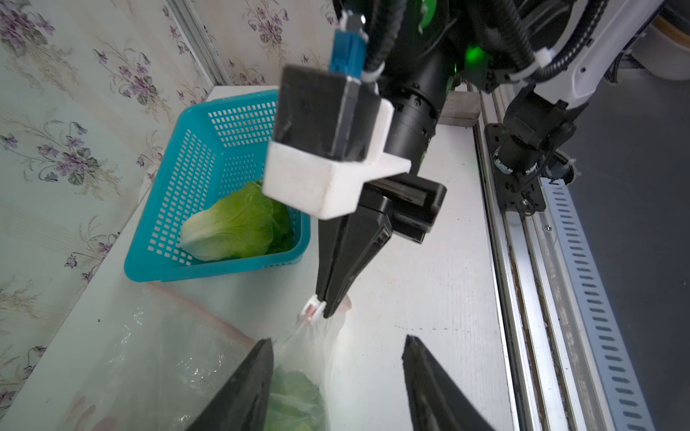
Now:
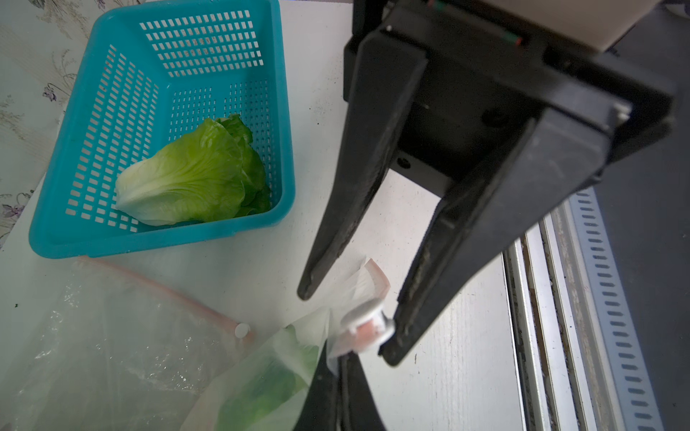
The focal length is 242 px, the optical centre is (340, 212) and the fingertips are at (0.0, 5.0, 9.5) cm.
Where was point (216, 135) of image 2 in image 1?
[255, 193]
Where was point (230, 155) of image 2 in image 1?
[264, 207]
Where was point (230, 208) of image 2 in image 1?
[261, 247]
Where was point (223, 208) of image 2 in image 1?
[256, 247]
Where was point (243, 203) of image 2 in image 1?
[272, 244]
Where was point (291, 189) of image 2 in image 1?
[307, 234]
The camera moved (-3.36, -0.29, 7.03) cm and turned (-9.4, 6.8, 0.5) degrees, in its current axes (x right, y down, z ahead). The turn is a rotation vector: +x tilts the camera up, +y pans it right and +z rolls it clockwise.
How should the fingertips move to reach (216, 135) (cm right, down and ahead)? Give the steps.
Match in image 1: (255, 193)
Lens distortion: small, but non-square pixels can throw off triangulation
Depth ≈ 27.8 cm
Right of the camera ≈ -14.3 cm
Down from the camera ≈ -8.3 cm
From the fingertips = (right, down, depth) - fingertips = (-14.3, -8.3, 27.8) - (0.0, 5.0, 9.5) = (-14.3, -13.3, 18.3) cm
Would the fingertips close on that exact spot? no
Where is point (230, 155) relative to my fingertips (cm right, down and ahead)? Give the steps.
Match in image 1: (264, 207)
Lens distortion: small, but non-square pixels can throw off triangulation
Depth ≈ 27.4 cm
Right of the camera ≈ -12.5 cm
Down from the camera ≈ -6.0 cm
From the fingertips = (right, down, depth) - fingertips = (-12.5, -6.0, 27.4) - (0.0, 5.0, 9.5) = (-12.5, -11.0, 17.9) cm
Would the fingertips close on that exact spot? no
